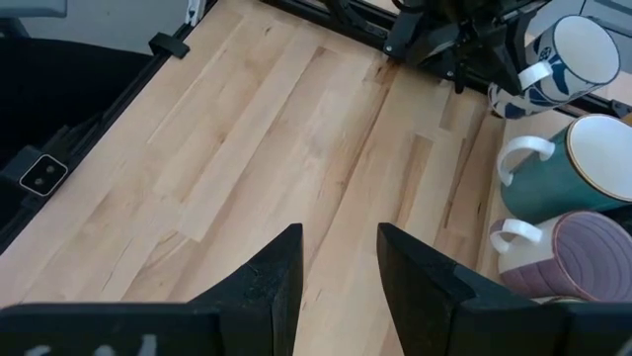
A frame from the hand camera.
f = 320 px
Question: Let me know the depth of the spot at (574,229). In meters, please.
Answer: Roughly 0.291 m.

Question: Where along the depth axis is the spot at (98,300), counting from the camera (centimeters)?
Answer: Roughly 36.1 cm.

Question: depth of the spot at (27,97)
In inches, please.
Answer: Roughly 25.8 in.

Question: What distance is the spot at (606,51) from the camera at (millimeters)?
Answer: Roughly 341 mm.

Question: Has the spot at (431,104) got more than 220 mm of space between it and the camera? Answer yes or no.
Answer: Yes.

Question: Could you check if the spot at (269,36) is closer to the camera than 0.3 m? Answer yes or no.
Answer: No.

